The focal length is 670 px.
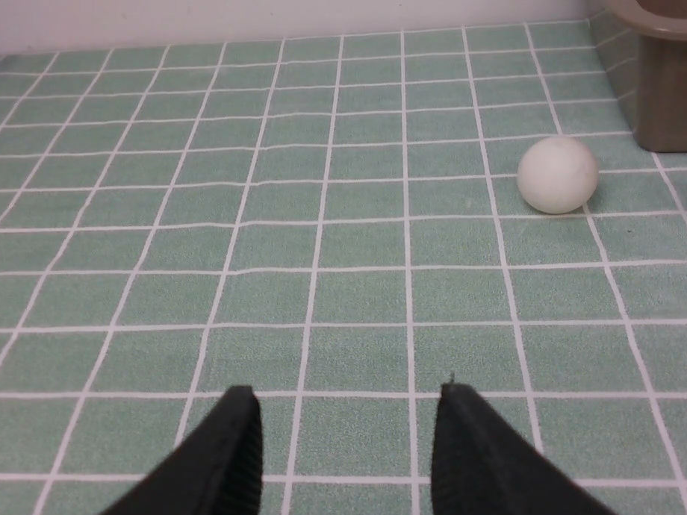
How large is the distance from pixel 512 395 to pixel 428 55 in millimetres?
318

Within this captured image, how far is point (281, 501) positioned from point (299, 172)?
219 mm

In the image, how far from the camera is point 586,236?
0.354 metres

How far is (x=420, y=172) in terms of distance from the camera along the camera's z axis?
409 millimetres

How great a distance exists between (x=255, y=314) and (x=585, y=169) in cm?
18.4

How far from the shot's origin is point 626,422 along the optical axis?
271mm

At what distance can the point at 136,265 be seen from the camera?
1.189 ft

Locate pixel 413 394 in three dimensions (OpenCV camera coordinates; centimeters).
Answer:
(3.0, 5.9, 28.8)

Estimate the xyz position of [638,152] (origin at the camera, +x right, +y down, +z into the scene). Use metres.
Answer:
(0.175, -0.062, 0.406)

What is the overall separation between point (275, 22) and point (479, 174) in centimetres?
25.7

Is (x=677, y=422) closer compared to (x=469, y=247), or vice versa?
(x=677, y=422)

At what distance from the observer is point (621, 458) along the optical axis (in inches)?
10.22

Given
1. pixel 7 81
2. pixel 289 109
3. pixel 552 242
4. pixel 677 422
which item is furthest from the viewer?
pixel 7 81

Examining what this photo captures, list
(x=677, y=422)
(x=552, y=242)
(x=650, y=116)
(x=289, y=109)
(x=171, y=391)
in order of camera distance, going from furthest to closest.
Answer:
(x=289, y=109) → (x=650, y=116) → (x=552, y=242) → (x=171, y=391) → (x=677, y=422)

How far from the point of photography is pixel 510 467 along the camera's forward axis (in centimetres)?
8.6

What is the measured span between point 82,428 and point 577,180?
265 millimetres

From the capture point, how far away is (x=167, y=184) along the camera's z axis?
41.9 centimetres

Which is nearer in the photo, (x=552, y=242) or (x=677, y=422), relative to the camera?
(x=677, y=422)

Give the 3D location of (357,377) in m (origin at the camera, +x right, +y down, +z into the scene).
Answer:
(0.006, 0.053, 0.296)

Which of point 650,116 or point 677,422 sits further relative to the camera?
point 650,116

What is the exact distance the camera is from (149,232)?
0.384 m

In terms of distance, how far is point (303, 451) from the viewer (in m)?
0.271

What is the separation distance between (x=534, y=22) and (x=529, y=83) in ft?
0.334
